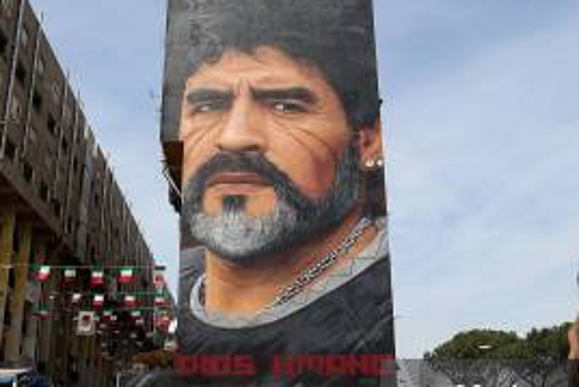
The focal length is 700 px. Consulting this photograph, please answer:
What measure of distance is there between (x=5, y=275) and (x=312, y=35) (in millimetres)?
19315

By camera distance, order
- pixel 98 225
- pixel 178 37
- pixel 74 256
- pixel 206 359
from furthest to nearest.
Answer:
1. pixel 98 225
2. pixel 74 256
3. pixel 178 37
4. pixel 206 359

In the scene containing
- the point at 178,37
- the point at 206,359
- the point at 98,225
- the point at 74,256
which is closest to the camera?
the point at 206,359

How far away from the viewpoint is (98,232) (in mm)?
54538

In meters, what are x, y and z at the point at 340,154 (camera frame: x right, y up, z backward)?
(2.31, 1.73, -32.91)

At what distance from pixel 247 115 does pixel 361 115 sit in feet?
17.7

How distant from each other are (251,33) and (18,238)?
683 inches

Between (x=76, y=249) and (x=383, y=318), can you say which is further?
(x=76, y=249)

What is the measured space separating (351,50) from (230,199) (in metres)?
9.57

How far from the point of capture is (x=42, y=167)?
38.8 metres

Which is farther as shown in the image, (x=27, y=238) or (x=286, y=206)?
(x=27, y=238)

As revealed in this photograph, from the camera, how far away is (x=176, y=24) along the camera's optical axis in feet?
114

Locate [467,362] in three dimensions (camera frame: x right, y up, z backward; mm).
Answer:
(706, -671, -2736)

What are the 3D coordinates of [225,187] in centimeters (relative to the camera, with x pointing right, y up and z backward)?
(-295, 25, -3198)

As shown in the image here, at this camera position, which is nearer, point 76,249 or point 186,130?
point 186,130

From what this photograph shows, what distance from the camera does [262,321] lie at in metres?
30.4

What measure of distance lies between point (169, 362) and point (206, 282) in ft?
47.8

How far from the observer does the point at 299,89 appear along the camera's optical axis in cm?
3381

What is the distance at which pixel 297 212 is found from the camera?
32.0 meters

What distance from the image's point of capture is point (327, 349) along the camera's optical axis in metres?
30.1

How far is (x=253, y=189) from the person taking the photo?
31989 millimetres

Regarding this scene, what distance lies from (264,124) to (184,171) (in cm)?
433

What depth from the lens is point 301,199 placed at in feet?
105
